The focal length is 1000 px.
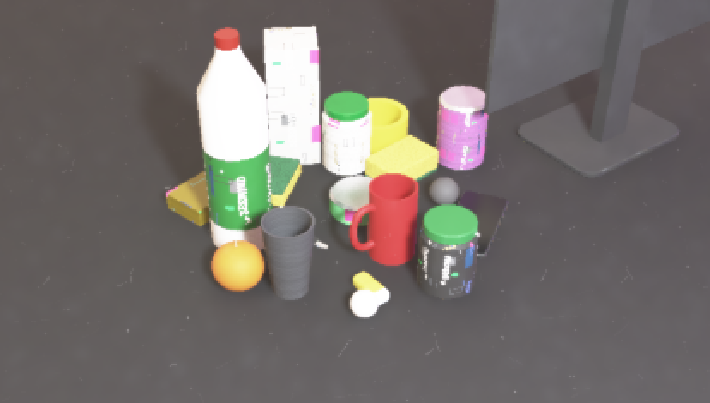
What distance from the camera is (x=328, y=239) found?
1.408 m

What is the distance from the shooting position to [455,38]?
6.251 ft

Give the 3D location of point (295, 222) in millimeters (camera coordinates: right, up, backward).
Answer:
(-77, -27, -1293)

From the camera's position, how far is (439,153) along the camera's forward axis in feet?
5.079

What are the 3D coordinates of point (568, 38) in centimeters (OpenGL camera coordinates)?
(30.4, 23.2, -145.6)

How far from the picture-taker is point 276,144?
5.042 ft

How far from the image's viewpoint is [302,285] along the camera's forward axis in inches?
50.94

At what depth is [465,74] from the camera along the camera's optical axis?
70.60 inches

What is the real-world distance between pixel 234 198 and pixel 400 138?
0.358 m

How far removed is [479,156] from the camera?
154.2 cm

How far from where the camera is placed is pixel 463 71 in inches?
71.00

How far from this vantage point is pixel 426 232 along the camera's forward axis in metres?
1.263

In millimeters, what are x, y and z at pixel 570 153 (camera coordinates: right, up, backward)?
(333, 74, -1570)
